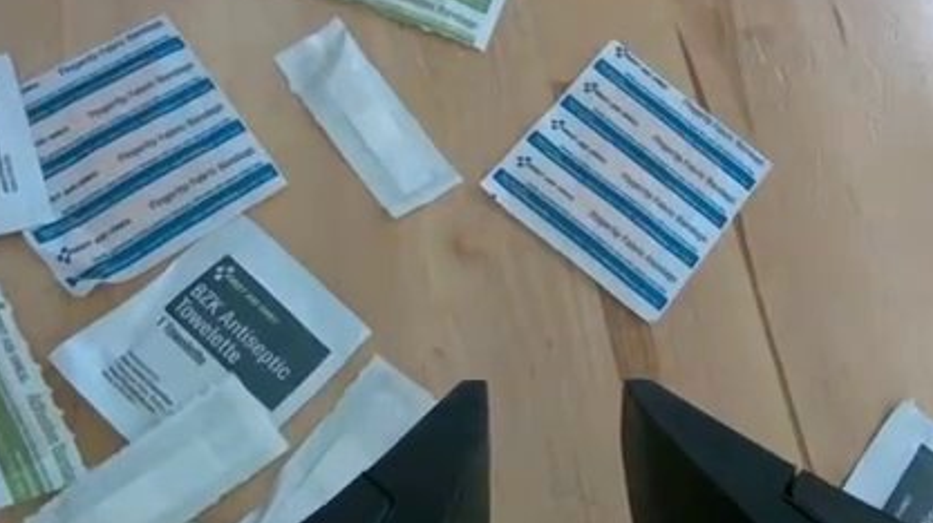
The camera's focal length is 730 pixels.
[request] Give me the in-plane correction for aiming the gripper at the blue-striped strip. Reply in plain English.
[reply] Aligning the claw with the blue-striped strip in the gripper frame takes 23 mm right and 14 mm up.
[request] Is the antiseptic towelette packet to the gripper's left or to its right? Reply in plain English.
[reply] The antiseptic towelette packet is positioned to the gripper's left.
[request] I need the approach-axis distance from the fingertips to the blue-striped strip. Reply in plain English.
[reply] Looking down the gripper's axis, the fingertips are behind the blue-striped strip by 107 mm.
